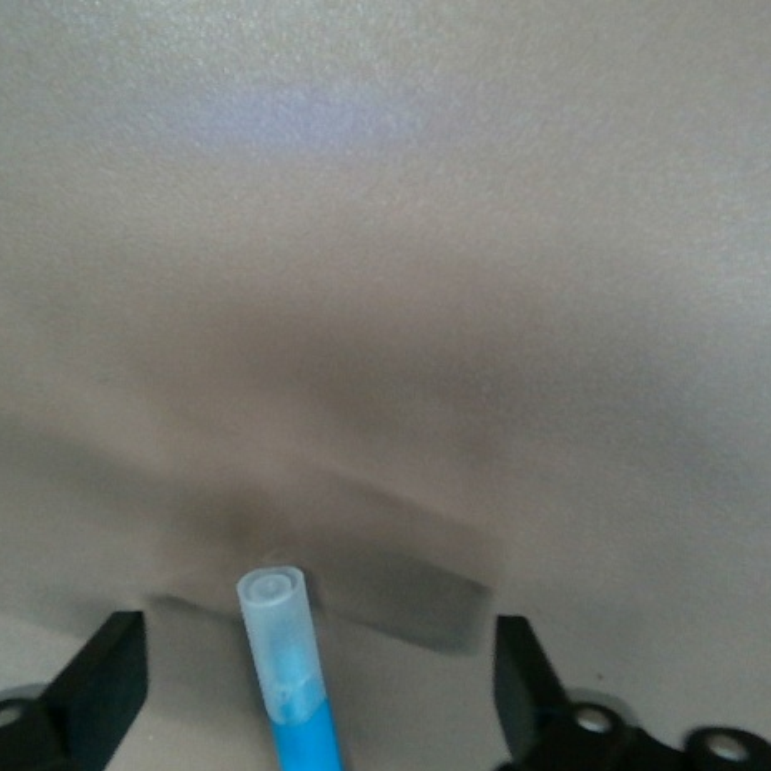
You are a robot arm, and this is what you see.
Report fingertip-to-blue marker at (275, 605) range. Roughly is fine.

2 centimetres

